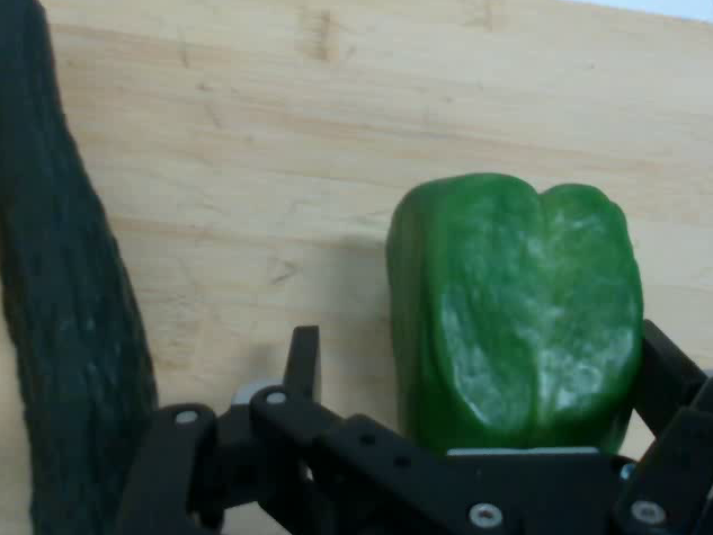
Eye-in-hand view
1. From where this photo was taken, how far away is the surface at (x=605, y=406)? A rough figure will do. Tell me briefly.
158 millimeters or so.
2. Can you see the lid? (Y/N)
N.
3. Find the pepper and give the pixel. Write "NOT_FOUND" for anything that's not in the picture.
(x=517, y=312)
4. Camera-to-surface at (x=632, y=167) range? A rough figure will do. Answer in a sentence.
The surface at (x=632, y=167) sits about 256 millimeters away.
